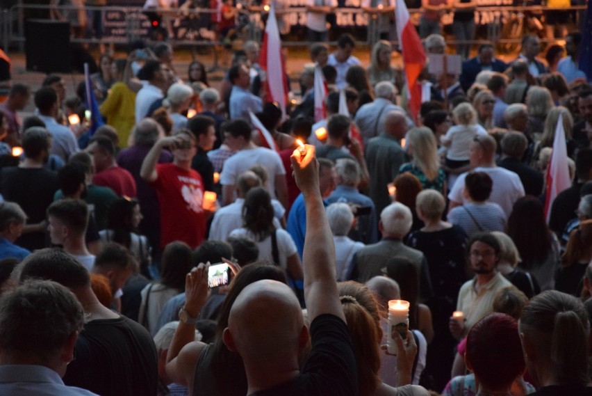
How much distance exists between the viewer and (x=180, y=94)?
1891 cm

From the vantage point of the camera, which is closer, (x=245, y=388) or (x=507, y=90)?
(x=245, y=388)

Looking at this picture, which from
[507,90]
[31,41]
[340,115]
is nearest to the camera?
[340,115]

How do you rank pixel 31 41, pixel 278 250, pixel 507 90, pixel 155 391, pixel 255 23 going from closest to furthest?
pixel 155 391 → pixel 278 250 → pixel 507 90 → pixel 31 41 → pixel 255 23

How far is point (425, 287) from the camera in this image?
1168 cm

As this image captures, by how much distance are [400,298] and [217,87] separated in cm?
2488

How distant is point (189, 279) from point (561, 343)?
1.61 metres

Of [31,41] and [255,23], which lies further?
[255,23]

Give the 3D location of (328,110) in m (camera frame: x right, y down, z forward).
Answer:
(0.34, -0.93, 19.40)

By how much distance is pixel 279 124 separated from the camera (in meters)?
18.7

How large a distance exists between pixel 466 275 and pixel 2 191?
3.68 m

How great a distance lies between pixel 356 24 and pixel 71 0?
20.7 feet

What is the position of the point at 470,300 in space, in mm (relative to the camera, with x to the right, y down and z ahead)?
(1034, 607, 10893)

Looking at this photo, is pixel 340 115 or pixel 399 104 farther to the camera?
pixel 399 104

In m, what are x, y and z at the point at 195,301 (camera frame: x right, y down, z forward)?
(-0.37, 0.38, 6.79)

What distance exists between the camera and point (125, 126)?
69.0 feet

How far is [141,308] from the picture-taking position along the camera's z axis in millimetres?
10285

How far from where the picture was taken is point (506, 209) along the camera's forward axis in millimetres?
14475

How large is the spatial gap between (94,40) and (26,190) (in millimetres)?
21108

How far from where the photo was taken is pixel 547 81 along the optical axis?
2142 centimetres

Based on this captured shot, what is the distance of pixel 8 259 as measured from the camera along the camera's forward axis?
328 inches

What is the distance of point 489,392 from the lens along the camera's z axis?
20.2ft

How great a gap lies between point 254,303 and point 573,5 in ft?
112
